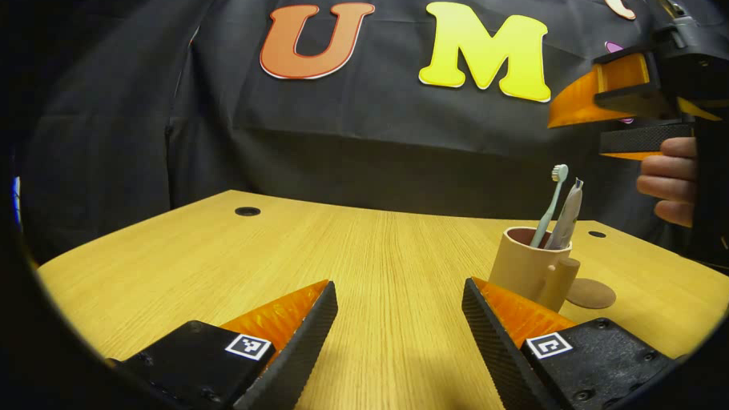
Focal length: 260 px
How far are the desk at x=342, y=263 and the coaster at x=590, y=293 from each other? Estimated: 31.7 centimetres.
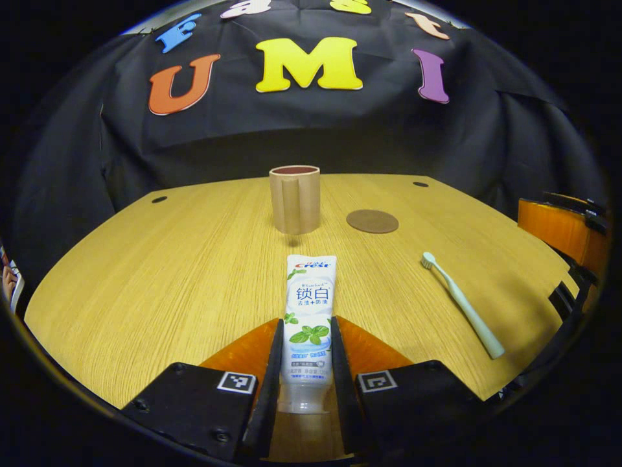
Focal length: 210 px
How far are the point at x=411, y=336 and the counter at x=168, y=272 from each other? Estimated: 28.2 centimetres.
